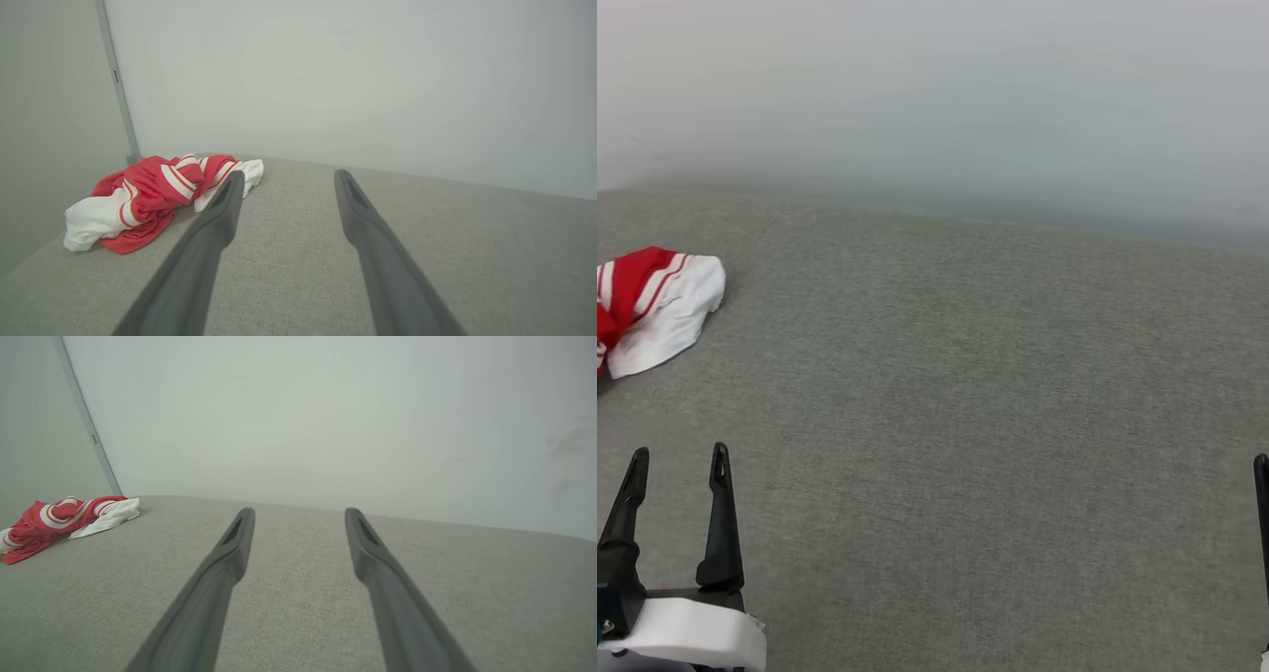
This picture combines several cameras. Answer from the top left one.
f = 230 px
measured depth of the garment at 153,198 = 11.2 inches
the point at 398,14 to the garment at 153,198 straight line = 25.0 inches
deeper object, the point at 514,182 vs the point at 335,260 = The point at 514,182
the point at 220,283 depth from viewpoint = 9.4 inches
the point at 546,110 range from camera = 21.7 inches
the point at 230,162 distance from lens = 15.5 inches
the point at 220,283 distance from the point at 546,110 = 32.8 inches
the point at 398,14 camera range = 21.0 inches
